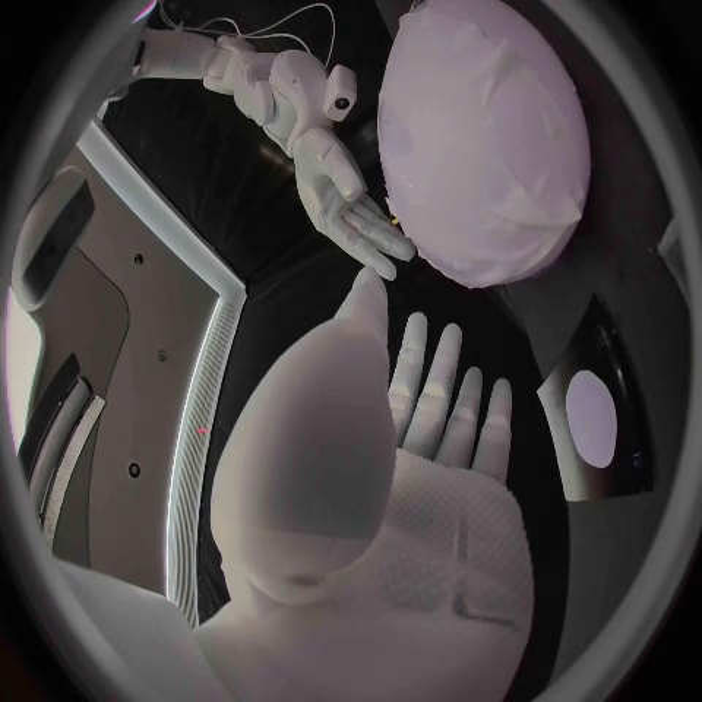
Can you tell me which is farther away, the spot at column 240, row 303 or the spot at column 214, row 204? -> the spot at column 240, row 303
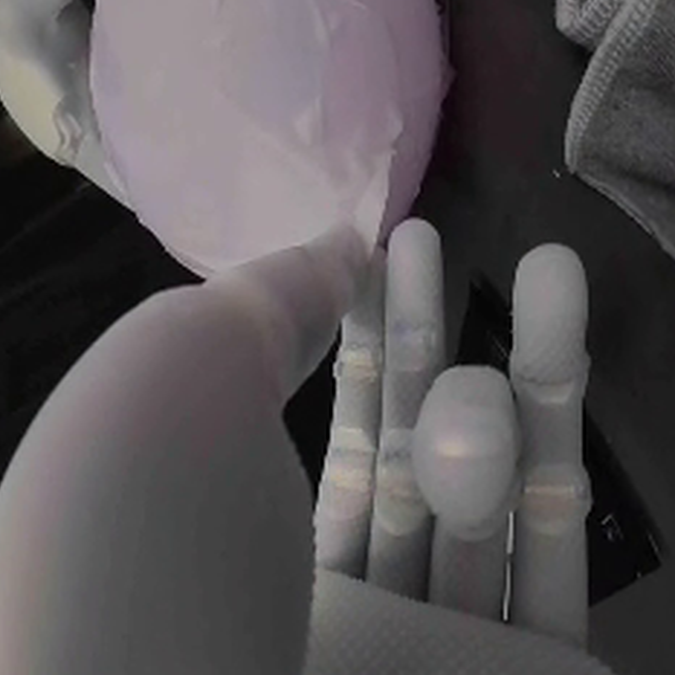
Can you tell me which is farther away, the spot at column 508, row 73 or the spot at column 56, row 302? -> the spot at column 56, row 302
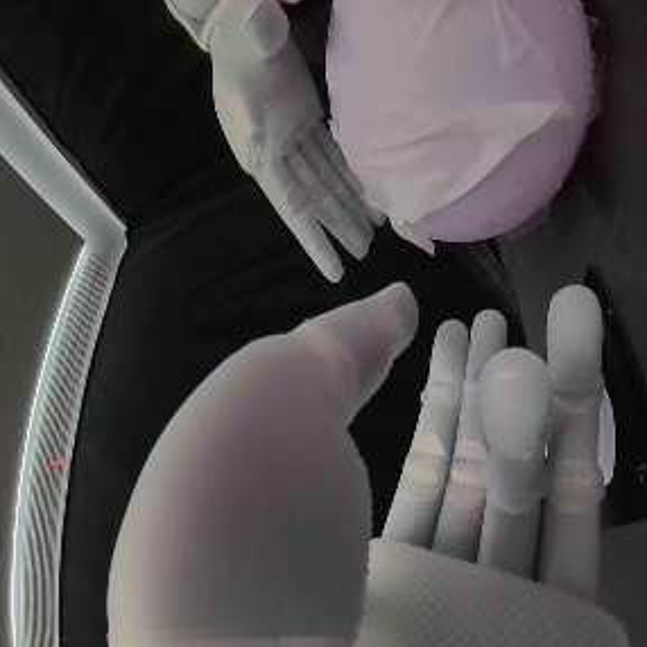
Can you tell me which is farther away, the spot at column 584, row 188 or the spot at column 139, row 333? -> the spot at column 139, row 333
